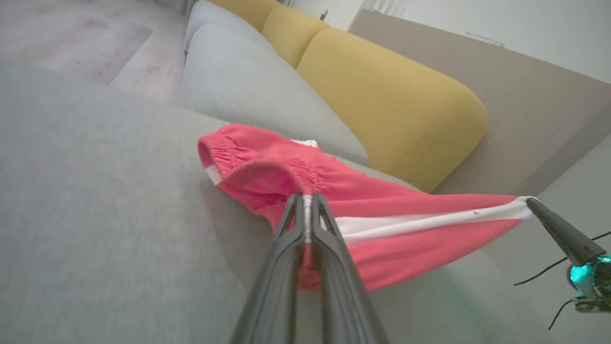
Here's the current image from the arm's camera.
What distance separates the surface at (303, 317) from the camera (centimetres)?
approximately 16.6 centimeters
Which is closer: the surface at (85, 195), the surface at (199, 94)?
the surface at (85, 195)
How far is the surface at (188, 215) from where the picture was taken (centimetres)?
approximately 18.0 centimeters
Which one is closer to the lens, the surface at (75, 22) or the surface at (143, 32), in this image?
the surface at (75, 22)
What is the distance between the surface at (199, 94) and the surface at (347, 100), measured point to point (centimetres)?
approximately 66.7 centimeters
